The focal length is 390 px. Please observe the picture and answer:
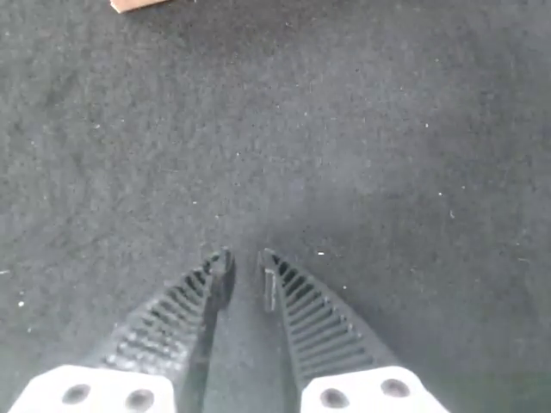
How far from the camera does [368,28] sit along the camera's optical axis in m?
0.162

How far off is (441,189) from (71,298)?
14.1cm

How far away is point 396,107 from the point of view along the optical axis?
156 millimetres

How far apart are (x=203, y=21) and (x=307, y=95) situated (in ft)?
0.181

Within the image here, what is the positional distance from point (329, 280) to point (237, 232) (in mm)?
38

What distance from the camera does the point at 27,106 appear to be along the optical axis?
162 mm

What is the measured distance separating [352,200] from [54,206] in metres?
0.114

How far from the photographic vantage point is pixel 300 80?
16.0cm

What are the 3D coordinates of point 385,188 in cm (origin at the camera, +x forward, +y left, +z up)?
(14.5, -3.8, 0.7)

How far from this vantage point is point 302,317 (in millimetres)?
100

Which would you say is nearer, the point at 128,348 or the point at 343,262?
the point at 128,348

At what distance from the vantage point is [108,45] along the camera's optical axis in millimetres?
164

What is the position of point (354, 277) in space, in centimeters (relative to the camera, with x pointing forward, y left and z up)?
(14.1, -2.6, -2.6)

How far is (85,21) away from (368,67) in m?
0.121

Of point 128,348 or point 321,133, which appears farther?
point 321,133

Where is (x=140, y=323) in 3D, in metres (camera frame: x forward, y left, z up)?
(0.093, 0.034, -0.028)

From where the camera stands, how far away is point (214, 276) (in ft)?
0.369

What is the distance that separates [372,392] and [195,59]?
0.140 metres

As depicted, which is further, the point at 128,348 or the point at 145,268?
the point at 145,268

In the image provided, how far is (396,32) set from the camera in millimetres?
161

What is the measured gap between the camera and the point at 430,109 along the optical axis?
157 mm
